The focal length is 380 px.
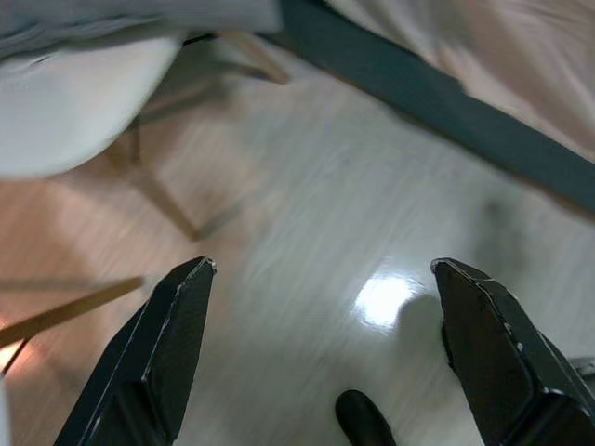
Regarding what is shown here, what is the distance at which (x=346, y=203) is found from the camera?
748 mm

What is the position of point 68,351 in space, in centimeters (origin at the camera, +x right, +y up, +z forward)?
(-47.7, -26.7, 77.3)

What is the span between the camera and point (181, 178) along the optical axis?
811mm

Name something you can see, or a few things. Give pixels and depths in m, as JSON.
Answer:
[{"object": "pale glossy wooden floor", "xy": [307, 213], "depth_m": 0.757}]

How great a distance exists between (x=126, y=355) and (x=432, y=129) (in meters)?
0.781

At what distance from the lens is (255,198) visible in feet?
2.559

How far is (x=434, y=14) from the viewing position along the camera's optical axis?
428mm

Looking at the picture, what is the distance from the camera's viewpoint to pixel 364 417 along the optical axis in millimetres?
650

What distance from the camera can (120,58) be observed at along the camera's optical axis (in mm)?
369

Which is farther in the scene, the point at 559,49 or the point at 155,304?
the point at 559,49

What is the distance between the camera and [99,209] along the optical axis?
32.33 inches

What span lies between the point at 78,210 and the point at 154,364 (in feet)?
2.920

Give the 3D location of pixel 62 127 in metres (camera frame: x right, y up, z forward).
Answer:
(-0.232, 0.092, 0.367)

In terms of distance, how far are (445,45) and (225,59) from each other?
1.793 ft

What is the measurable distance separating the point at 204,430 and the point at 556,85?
2.504ft

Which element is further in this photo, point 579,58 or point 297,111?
point 297,111

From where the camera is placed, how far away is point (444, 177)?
28.98 inches

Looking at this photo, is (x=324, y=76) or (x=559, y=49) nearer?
(x=559, y=49)
